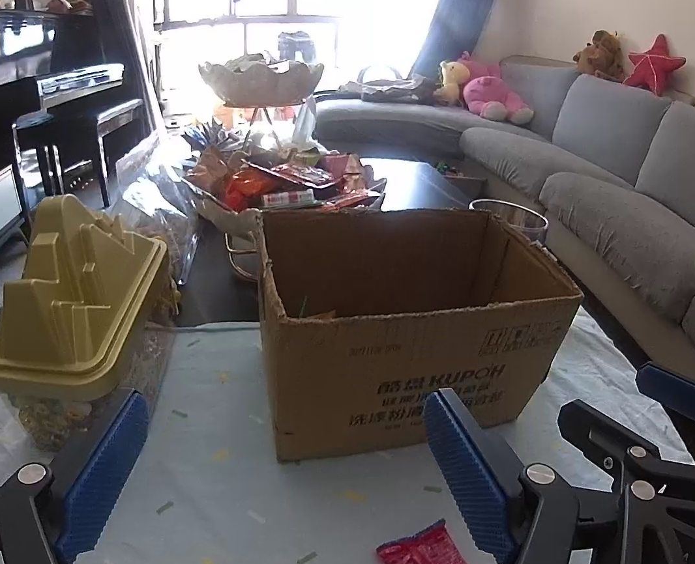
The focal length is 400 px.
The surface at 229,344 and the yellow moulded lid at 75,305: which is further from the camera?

It's the surface at 229,344.

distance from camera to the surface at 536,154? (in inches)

Roughly 54.9 in from the viewpoint.

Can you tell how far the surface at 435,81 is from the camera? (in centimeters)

It's about 224.0 cm away.

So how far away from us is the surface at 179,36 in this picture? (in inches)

I'd say 128.4 in.

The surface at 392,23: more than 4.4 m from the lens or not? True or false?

False.

